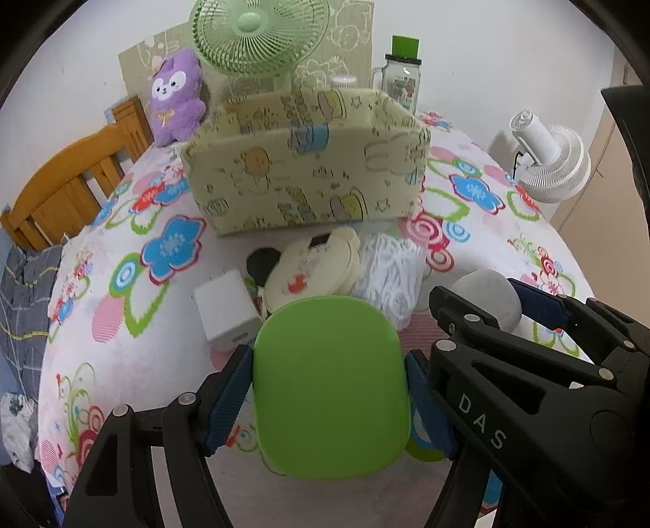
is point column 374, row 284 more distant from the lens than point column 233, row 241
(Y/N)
N
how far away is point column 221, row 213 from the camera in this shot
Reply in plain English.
Relative to the camera, point column 221, row 213 sits at a depth of 7.9 inches.
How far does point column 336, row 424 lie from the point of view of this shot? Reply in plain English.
From the lens, point column 336, row 424 is about 3.8 inches away.
